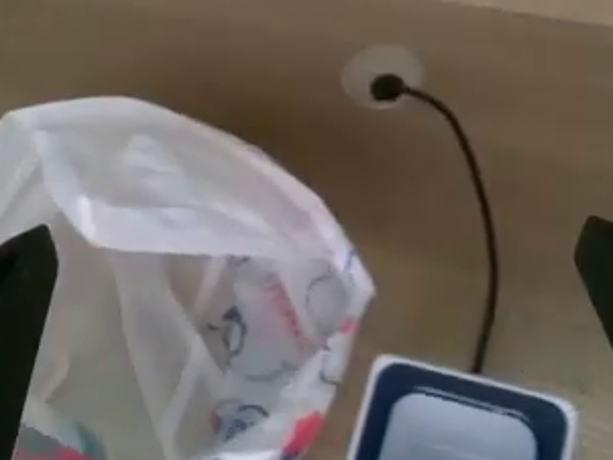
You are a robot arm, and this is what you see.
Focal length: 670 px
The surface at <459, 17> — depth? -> The depth is 504 mm.
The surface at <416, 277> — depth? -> The depth is 402 mm.
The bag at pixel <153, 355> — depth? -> The depth is 387 mm.
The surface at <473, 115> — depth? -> The depth is 458 mm.
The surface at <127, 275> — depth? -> The depth is 411 mm.
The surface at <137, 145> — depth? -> The depth is 334 mm.
